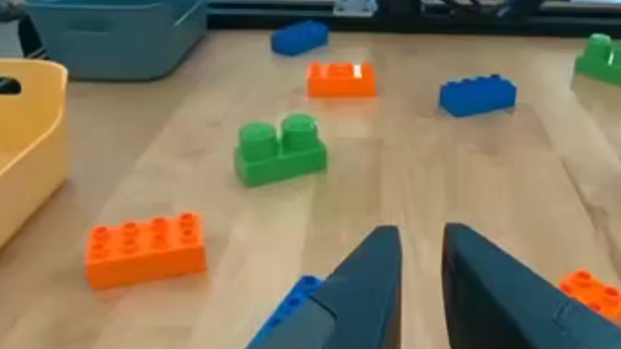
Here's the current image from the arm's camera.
Q: Depth to the orange-red block located at (142, 250), please. Measure in inches. Just the number.
A: 12.5
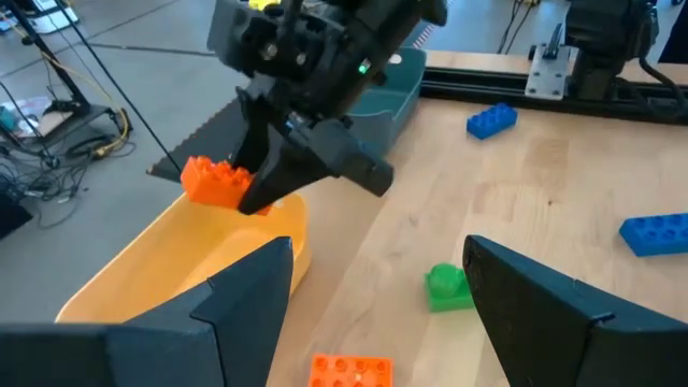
Q: Depth to the teal tray located at (376, 116), please. Measure in inches. Just the number.
A: 16.6
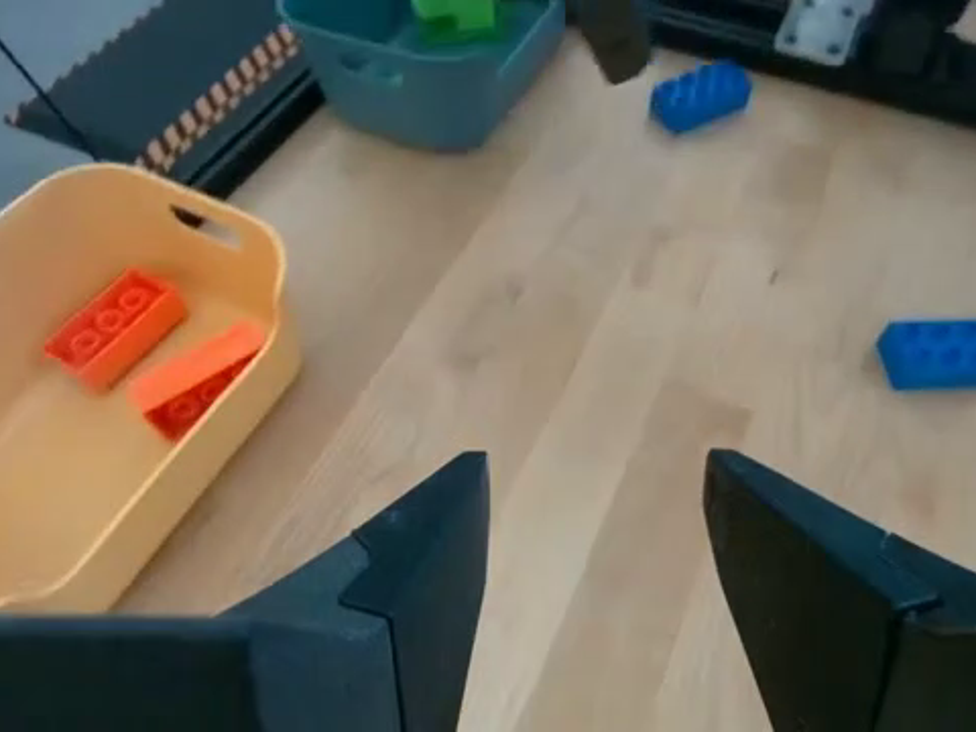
Q: Depth to the blue block located at (698, 98), please. Measure in inches. Just the number.
A: 17.3
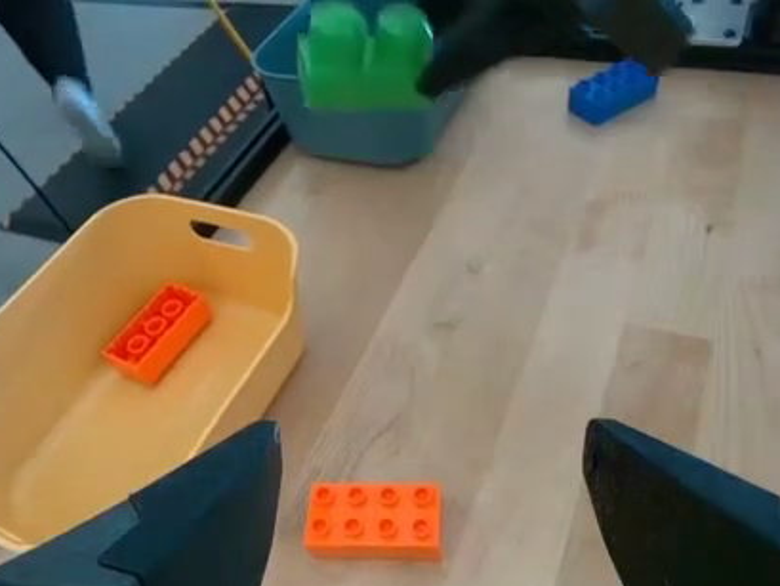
Q: Depth to the orange tray located at (31, 436), please. Measure in inches. Just the number.
A: 14.0
